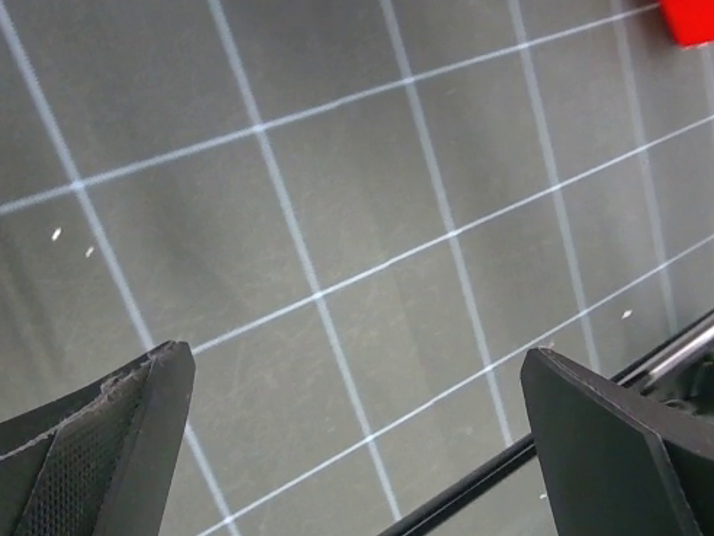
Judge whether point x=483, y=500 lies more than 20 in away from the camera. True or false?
False.
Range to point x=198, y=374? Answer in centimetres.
About 33.7 cm.
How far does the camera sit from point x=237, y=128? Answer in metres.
About 0.336 m.
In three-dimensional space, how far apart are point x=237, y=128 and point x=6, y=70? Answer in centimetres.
About 11.6 cm.
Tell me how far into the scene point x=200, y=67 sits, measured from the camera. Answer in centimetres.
About 32.4 cm.
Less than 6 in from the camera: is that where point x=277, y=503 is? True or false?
False.
